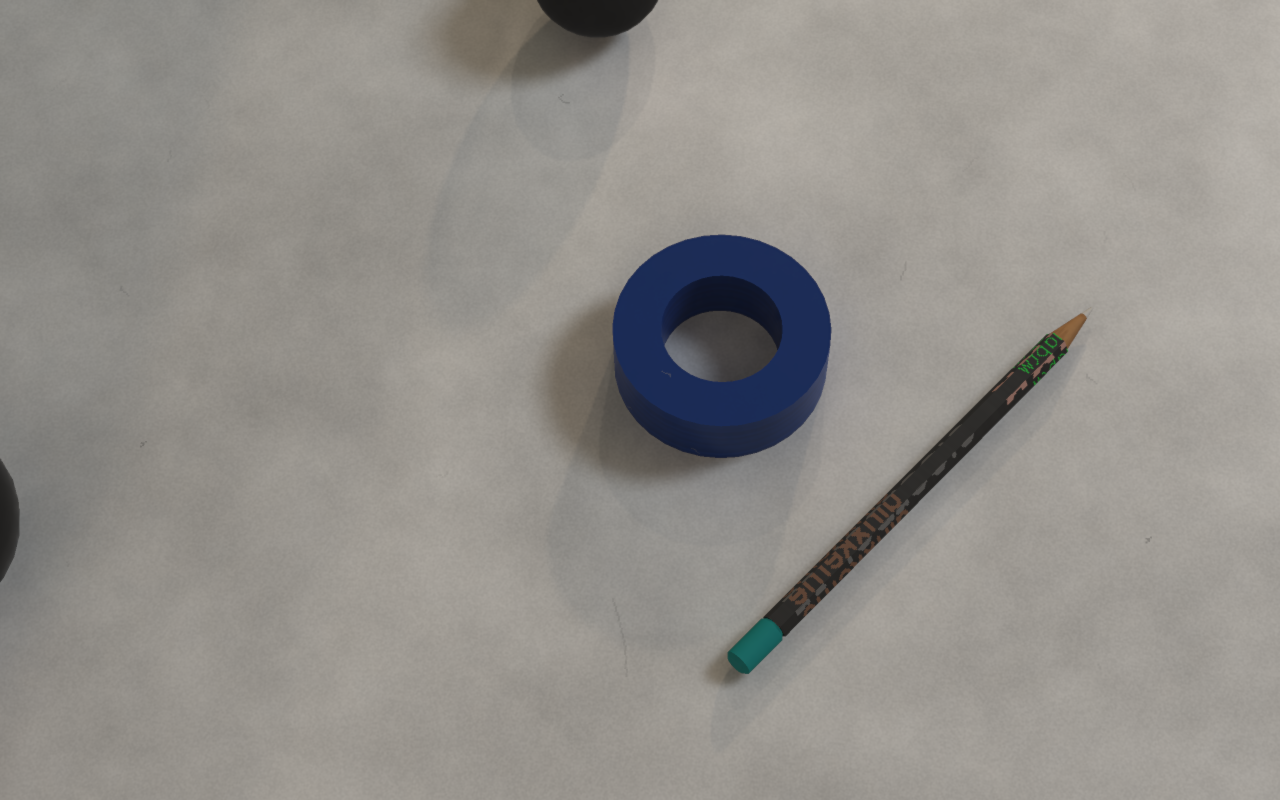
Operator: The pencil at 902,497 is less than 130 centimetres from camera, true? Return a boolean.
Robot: true
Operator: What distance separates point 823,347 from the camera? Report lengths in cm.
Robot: roughly 55.7 centimetres
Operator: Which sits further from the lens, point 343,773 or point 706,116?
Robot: point 706,116
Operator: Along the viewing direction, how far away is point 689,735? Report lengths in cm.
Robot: roughly 53.0 centimetres
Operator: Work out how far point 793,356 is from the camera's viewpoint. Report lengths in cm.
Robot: roughly 55.6 centimetres
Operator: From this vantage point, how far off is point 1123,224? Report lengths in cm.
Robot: roughly 59.5 centimetres
